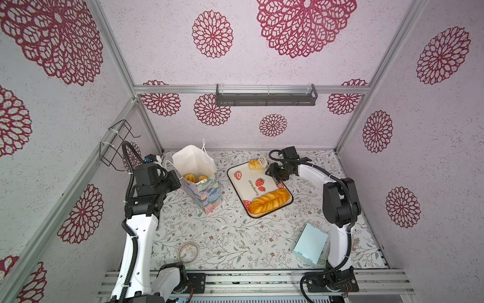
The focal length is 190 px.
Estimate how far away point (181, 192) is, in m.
1.040
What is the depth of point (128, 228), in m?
0.454
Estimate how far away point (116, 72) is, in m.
0.853
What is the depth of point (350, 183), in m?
0.574
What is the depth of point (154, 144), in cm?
120.8
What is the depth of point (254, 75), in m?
0.909
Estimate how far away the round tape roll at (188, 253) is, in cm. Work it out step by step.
Edges: (188, 243), (188, 263)
True size ≈ 8.4 cm
Size in pixels = 263 - 243 = 20 px
Depth = focal length * true size / size in pixels = 190 * 8.4 / 20 = 79.8 cm
